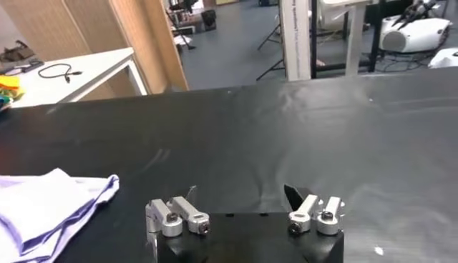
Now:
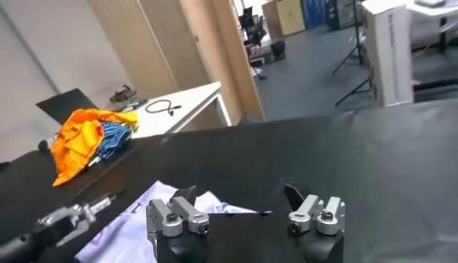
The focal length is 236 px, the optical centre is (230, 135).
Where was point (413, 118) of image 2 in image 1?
[283, 94]
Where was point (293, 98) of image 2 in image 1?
[219, 70]
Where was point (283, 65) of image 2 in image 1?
[213, 36]
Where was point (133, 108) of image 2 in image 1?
[22, 70]
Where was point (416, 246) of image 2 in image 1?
[247, 203]
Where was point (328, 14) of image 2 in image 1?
out of view
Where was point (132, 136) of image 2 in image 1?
[11, 104]
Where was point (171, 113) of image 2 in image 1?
[67, 80]
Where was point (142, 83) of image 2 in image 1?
[41, 41]
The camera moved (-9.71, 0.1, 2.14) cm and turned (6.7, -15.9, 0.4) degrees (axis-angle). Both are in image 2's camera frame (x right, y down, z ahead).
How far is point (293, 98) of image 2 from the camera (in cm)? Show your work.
Match in image 1: (219, 70)
Lens distortion: small
Without the rotation = (219, 70) rotated by (-6.7, 15.9, -0.4) degrees = (285, 98)
Disparity in x = 285 − 293 = -8 px, too small to triangulate
Depth by eye ≈ 288.1 cm
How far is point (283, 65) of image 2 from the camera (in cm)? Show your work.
Match in image 1: (213, 36)
Lens distortion: small
Without the rotation = (213, 36) rotated by (-6.7, 15.9, -0.4) degrees = (278, 66)
Disparity in x = 278 − 283 = -5 px, too small to triangulate
Depth by eye ≈ 443.1 cm
